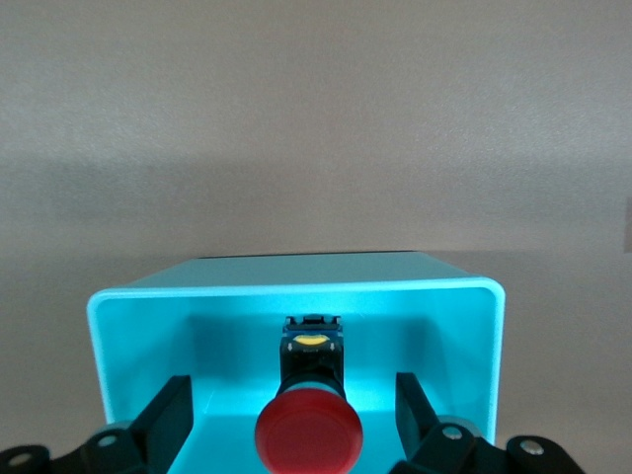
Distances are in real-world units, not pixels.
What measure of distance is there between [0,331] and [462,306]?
24.2 centimetres

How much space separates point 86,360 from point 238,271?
0.122 metres

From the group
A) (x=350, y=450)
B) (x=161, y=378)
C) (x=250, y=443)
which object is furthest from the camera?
(x=250, y=443)

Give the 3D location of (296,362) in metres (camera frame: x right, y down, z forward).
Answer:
(-0.009, 0.051, 0.162)

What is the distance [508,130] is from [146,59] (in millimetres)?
178

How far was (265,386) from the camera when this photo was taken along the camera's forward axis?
215 millimetres

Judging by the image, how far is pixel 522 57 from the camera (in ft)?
0.591

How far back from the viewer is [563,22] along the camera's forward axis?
0.177m

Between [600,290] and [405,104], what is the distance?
145 mm

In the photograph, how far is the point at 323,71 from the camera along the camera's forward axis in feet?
0.597

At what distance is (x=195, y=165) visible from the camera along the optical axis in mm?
191

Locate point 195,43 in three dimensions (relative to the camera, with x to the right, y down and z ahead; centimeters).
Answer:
(-5.9, -9.3, 18.0)

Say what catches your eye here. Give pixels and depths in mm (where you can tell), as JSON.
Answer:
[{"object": "red button", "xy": [308, 435], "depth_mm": 129}, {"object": "cyan bin", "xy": [296, 294]}]

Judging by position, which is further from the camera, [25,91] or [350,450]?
[25,91]

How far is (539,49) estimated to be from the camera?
180mm

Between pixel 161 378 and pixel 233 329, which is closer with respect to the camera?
pixel 161 378

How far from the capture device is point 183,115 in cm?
18.6

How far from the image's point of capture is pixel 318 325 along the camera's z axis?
18.6 cm
